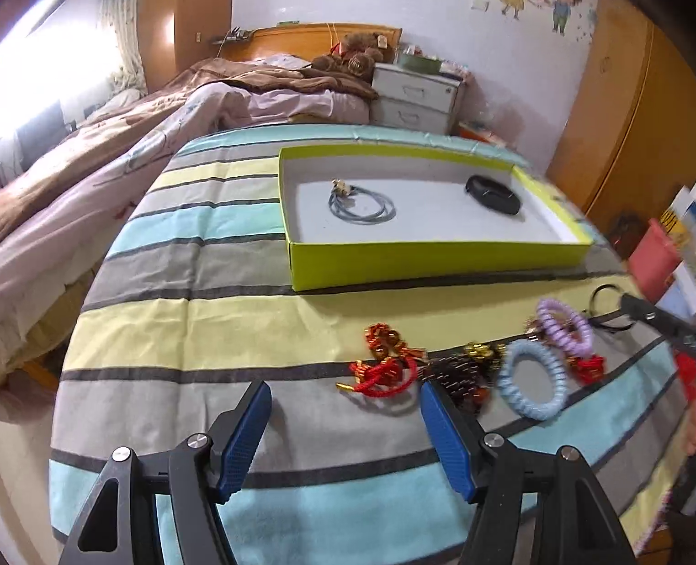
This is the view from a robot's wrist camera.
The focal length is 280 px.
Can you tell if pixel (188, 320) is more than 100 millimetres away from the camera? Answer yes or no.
Yes
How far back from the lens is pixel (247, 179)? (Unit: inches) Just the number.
9.9
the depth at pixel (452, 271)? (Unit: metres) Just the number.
0.178
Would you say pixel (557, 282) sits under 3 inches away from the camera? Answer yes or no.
No
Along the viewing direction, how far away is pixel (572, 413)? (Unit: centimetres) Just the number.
12.0
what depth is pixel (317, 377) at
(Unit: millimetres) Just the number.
129
